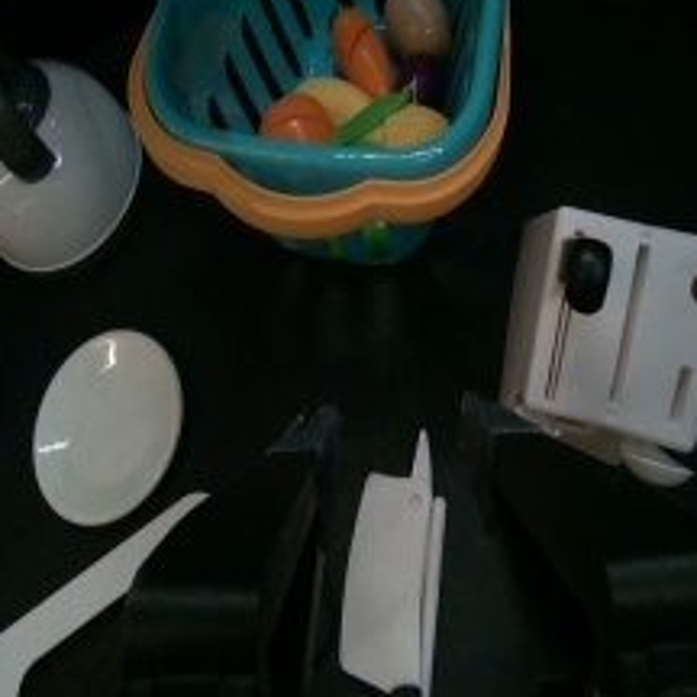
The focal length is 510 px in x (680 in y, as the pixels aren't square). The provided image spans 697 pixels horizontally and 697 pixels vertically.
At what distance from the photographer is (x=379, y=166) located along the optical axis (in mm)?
256

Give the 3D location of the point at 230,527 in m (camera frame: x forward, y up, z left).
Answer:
(0.087, -0.023, 0.020)

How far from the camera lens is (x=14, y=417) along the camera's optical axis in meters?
0.386

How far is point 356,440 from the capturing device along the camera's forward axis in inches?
13.20

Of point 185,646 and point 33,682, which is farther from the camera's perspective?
point 33,682

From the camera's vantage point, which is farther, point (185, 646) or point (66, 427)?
point (66, 427)

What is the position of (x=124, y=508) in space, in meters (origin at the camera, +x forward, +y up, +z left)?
(0.334, -0.078, 0.146)

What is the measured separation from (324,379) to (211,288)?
11.0cm

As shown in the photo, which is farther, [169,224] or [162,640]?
[169,224]

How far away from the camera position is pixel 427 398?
0.336m

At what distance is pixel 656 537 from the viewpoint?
0.245ft

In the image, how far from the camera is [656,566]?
70 millimetres

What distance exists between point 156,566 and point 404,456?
0.259 metres

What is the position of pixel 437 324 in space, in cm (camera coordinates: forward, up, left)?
(35.3, 1.3, -6.2)

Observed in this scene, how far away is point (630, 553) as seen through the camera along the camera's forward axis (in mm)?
72

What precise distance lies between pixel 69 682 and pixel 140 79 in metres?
0.270

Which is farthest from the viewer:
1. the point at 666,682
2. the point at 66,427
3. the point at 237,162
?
the point at 66,427

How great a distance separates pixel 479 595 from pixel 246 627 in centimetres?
25.1

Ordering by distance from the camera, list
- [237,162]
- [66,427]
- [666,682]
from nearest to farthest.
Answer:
[666,682] → [237,162] → [66,427]

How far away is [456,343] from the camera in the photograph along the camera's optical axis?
13.62 inches

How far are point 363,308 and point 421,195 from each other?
12.1 cm

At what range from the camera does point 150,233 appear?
1.385ft
